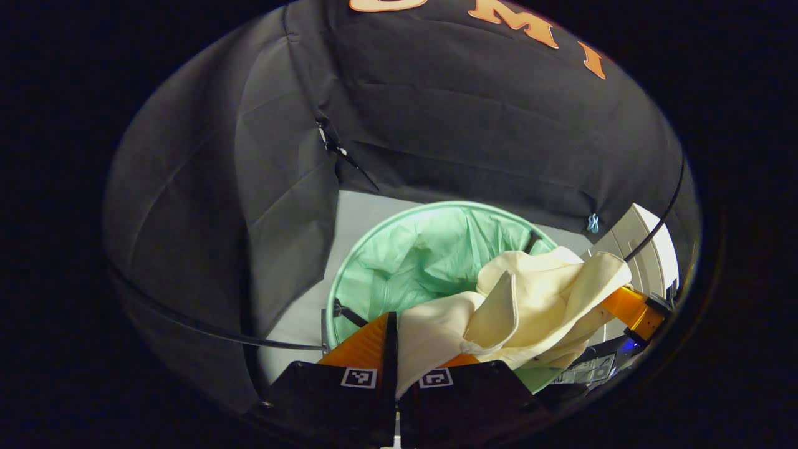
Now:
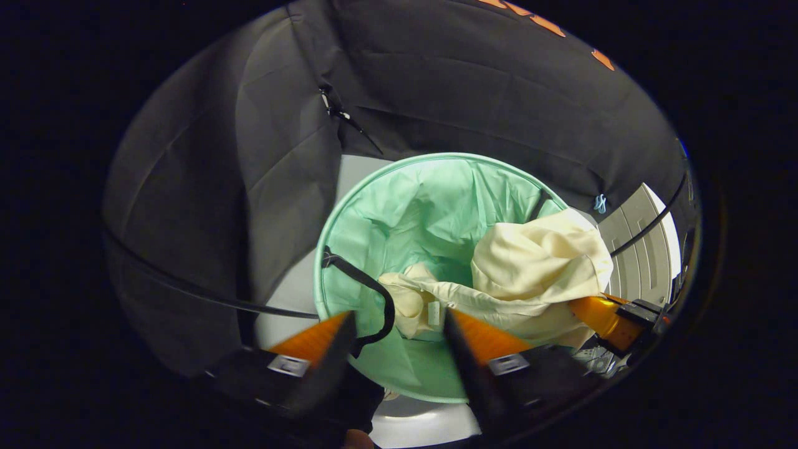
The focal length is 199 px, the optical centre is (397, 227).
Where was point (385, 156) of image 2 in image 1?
[381, 192]
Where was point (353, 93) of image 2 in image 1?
[350, 126]
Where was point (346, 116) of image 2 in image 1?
[343, 152]
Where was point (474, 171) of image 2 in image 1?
[468, 218]
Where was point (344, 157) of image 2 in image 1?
[341, 193]
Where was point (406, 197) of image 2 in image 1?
[405, 247]
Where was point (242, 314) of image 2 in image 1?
[247, 347]
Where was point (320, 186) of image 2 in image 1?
[319, 224]
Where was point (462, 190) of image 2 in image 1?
[457, 236]
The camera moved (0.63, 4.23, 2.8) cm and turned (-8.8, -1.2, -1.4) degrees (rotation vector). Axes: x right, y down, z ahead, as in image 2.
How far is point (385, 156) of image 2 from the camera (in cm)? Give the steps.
Same point in image 1: (381, 192)
Lens distortion: too large to triangulate
Estimated depth ≈ 101.0 cm
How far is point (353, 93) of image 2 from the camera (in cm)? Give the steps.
Same point in image 1: (350, 126)
Lens distortion: too large to triangulate
Estimated depth ≈ 67.0 cm
